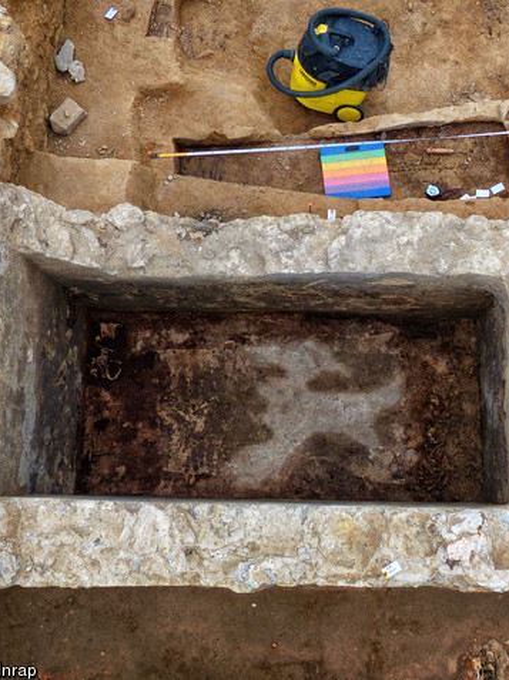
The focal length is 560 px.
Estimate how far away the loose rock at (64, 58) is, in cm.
399.6
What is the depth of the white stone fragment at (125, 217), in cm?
318.9
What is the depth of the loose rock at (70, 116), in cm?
389.1
